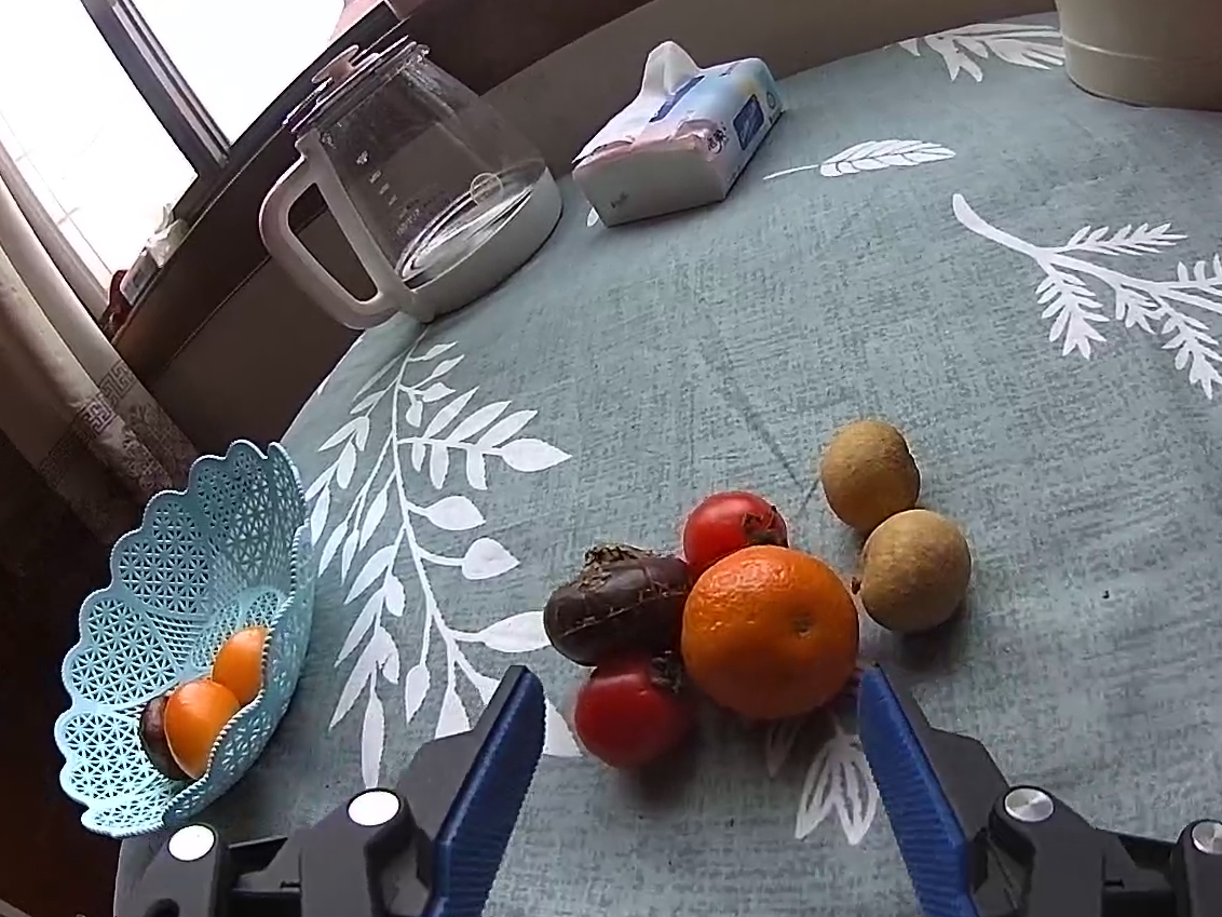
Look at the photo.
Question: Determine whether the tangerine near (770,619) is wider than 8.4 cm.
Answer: no

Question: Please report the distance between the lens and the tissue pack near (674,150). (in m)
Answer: 0.328 m

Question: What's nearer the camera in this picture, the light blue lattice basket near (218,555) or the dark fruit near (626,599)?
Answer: the dark fruit

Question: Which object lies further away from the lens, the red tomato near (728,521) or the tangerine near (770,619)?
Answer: the red tomato

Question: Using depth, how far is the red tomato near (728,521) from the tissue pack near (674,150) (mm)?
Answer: 254 mm

